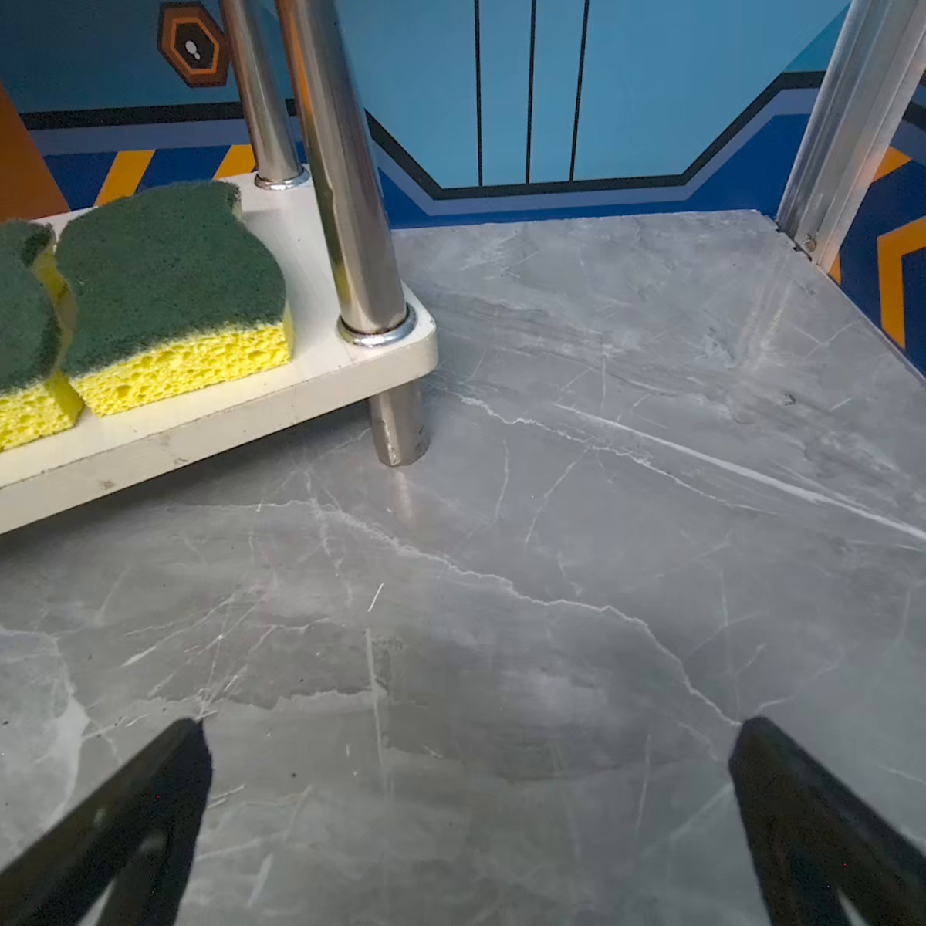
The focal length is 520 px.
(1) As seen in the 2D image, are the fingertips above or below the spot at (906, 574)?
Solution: Below.
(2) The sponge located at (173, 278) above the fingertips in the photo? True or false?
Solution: True.
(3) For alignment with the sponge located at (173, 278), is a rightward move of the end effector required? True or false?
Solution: False.
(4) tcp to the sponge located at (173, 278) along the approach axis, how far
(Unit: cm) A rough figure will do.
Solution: 12 cm.
